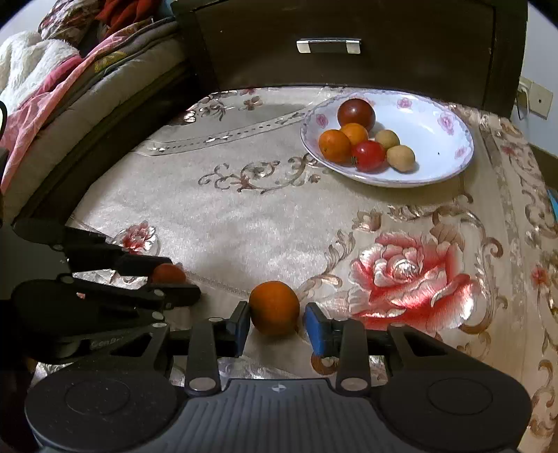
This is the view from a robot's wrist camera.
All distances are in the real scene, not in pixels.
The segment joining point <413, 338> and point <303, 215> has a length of 6.2 in.
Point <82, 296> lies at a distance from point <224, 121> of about 12.7 in.
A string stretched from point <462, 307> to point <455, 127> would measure 7.4 in.
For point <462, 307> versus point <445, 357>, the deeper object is point <462, 307>.
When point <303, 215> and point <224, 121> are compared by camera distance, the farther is point <224, 121>.
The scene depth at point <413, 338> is 2.9 in.
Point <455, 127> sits 8.0 in from the camera.
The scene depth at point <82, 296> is 4.3 in.
